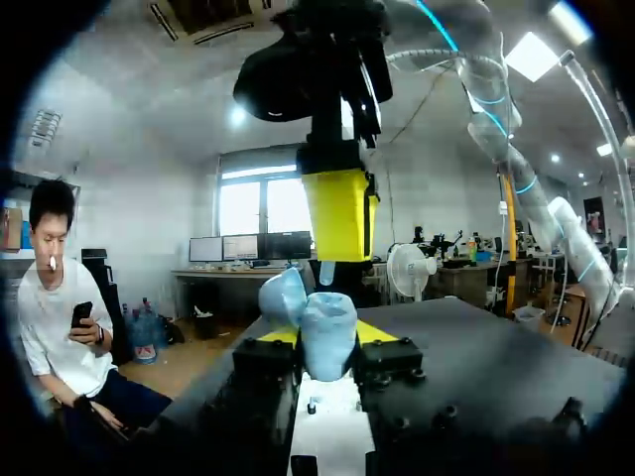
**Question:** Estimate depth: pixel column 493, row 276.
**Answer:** 1.32 meters

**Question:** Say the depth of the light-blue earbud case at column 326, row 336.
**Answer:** 0.09 meters

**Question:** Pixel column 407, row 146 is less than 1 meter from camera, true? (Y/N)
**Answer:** N

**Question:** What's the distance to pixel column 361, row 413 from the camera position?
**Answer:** 0.19 meters

